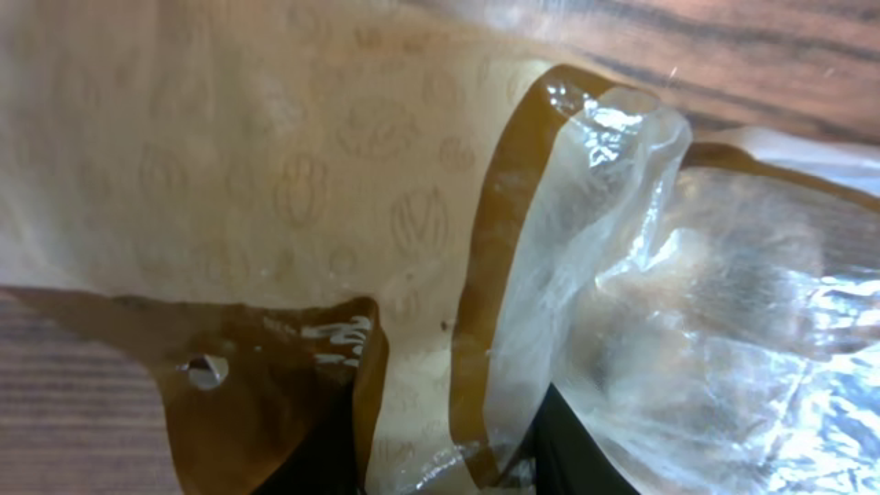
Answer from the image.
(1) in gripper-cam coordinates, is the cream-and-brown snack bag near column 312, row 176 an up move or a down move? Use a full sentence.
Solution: In the gripper's camera frame, the direction toward the cream-and-brown snack bag near column 312, row 176 is up.
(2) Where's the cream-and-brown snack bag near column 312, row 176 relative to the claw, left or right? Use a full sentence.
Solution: With respect to the fingers, the cream-and-brown snack bag near column 312, row 176 is located on the left.
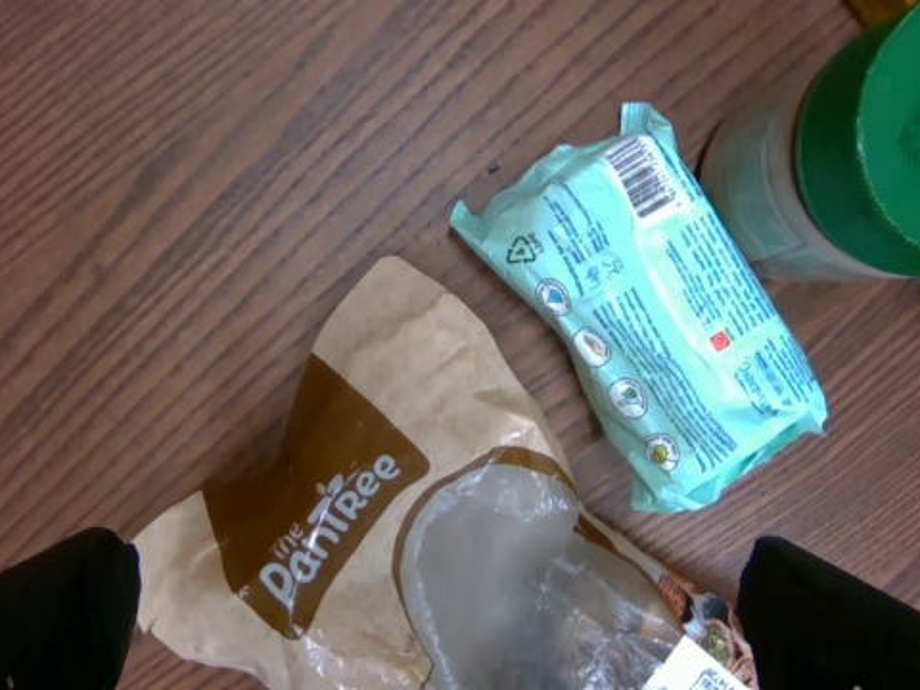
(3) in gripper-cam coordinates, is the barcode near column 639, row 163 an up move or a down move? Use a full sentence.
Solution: In the gripper's camera frame, the direction toward the barcode near column 639, row 163 is up.
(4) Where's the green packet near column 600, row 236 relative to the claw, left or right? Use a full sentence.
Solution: With respect to the fingers, the green packet near column 600, row 236 is located on the right.
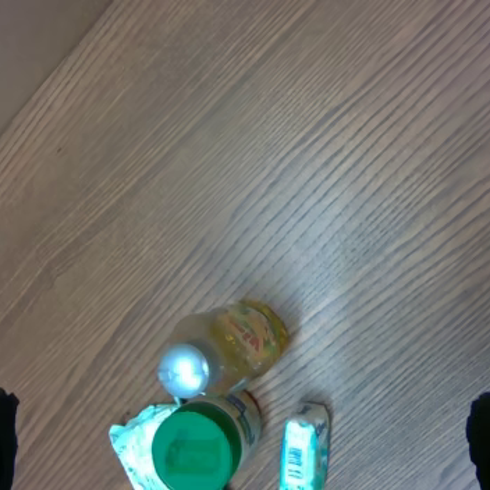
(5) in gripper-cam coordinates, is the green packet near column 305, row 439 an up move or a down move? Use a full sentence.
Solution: In the gripper's camera frame, the direction toward the green packet near column 305, row 439 is down.
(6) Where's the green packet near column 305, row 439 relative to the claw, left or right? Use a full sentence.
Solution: With respect to the fingers, the green packet near column 305, row 439 is located on the right.
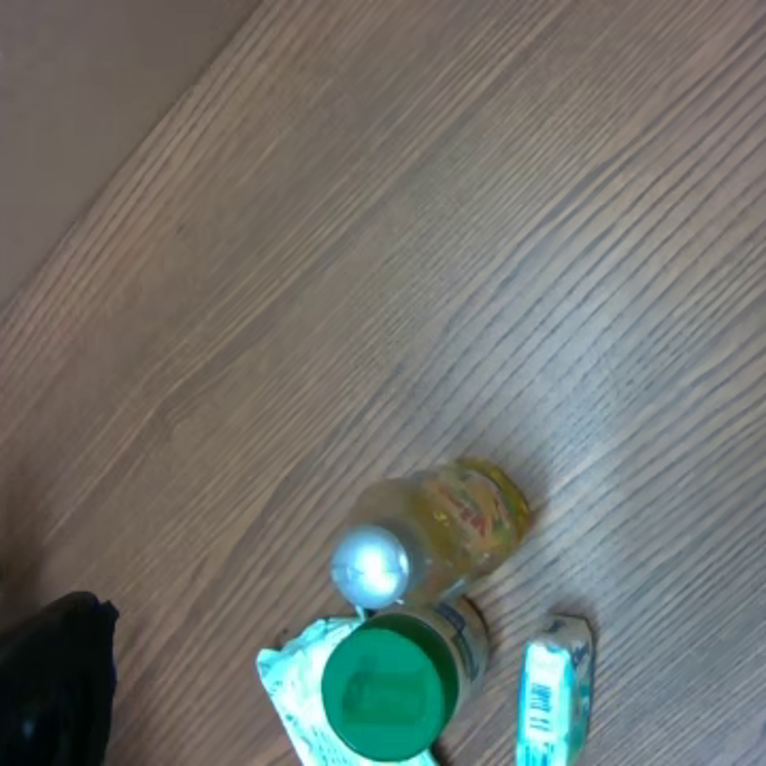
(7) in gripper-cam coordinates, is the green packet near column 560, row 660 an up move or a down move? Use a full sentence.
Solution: In the gripper's camera frame, the direction toward the green packet near column 560, row 660 is down.
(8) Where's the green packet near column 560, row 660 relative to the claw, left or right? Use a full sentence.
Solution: With respect to the fingers, the green packet near column 560, row 660 is located on the right.
